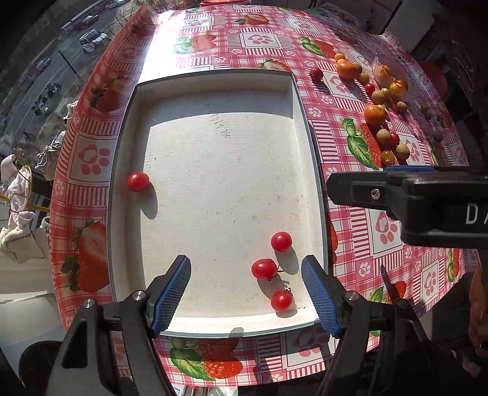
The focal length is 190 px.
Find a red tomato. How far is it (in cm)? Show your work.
Location: (263, 270)
Endpoints: (251, 269), (277, 269)
Apparent span = 277 - 251 = 26 px
Physical span ≈ 2.4 cm
Distance from the camera = focal length · physical span / apparent span = 190 · 2.4 / 26 = 17.5 cm
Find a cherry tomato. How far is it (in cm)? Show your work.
Location: (282, 239)
Endpoints: (273, 248), (289, 234)
Apparent span = √((289 - 273)² + (248 - 234)²) = 21 px
Physical span ≈ 2.1 cm
Distance from the camera = focal length · physical span / apparent span = 190 · 2.1 / 21 = 19.0 cm
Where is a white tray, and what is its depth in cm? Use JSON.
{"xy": [236, 176], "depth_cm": 19.6}
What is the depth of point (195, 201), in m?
0.189
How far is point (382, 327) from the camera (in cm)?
5.3
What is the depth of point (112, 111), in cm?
19.7
